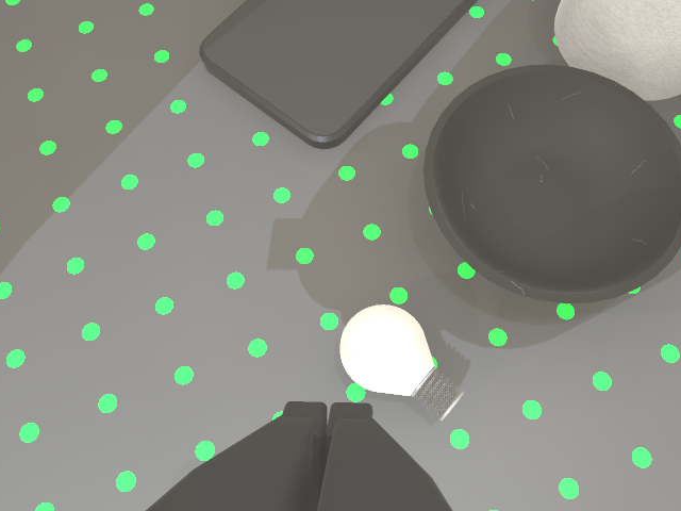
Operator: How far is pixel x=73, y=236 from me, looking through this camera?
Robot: Roughly 9.1 inches.
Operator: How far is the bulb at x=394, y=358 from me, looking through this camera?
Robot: Roughly 7.3 inches.
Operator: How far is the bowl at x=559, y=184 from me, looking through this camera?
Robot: Roughly 8.9 inches.
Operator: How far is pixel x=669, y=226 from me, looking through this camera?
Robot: Roughly 7.9 inches.
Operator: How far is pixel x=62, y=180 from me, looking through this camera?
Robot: Roughly 9.4 inches.
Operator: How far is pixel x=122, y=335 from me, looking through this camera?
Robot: Roughly 8.5 inches.
